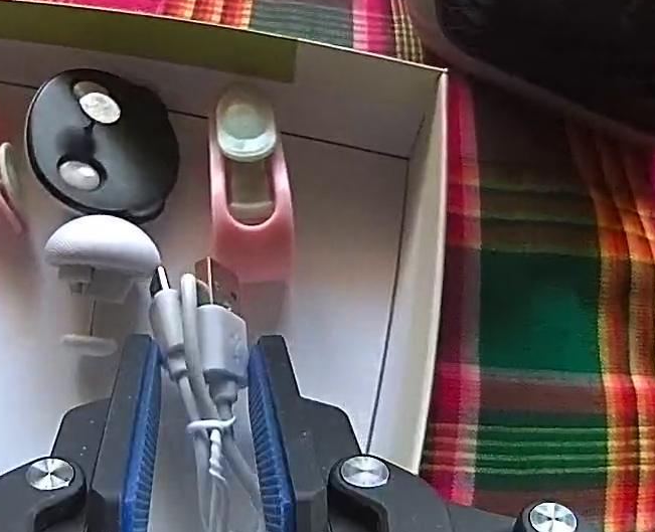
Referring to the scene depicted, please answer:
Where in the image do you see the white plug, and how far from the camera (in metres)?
(99, 254), 0.122 metres

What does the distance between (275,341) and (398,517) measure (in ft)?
0.17

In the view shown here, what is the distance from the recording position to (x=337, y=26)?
0.20 meters

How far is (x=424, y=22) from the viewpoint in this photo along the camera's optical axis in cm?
18.0

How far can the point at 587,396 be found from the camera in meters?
0.15

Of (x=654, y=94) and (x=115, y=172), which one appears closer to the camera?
(x=115, y=172)

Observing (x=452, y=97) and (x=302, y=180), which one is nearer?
(x=302, y=180)

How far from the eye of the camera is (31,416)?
124 millimetres

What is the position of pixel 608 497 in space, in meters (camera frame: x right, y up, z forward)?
(0.072, -0.058, 0.136)

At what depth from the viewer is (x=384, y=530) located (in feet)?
0.24

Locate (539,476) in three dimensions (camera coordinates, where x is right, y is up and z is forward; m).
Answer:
(0.052, -0.050, 0.137)

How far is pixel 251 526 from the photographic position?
0.12 m

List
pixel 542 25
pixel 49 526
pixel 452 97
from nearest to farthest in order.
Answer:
pixel 49 526, pixel 542 25, pixel 452 97

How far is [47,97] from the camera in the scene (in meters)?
0.14

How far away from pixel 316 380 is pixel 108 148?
7.4 centimetres

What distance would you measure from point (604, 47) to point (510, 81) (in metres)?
0.03

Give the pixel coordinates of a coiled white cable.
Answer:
[206,359]

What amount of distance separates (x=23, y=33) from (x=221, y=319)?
0.10 m

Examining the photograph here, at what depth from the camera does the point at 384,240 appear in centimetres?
15.9
